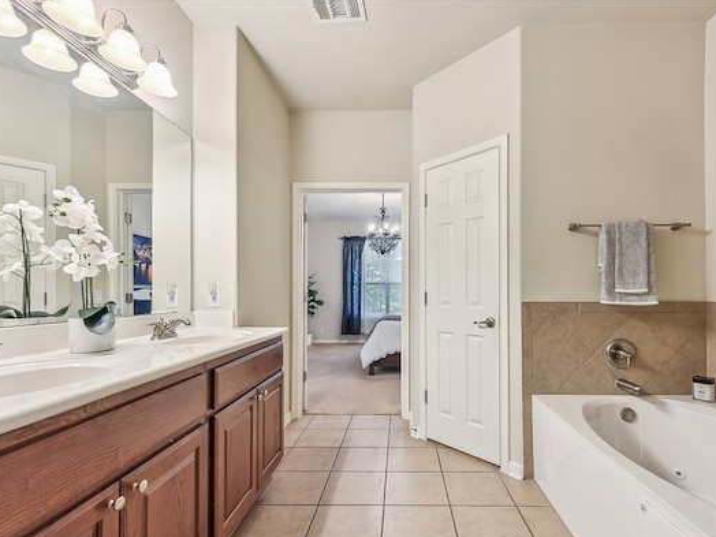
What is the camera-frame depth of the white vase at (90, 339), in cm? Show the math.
Edge pixels: (68, 335), (115, 335)
Physical size parallel to the image plane ≈ 16.7 cm
Size in pixels = 115 − 68 = 47 px
Focal length ≈ 340 px
Depth = focal length × physical size ÷ size in pixels = 340 × 16.7 ÷ 47 = 120.8 cm
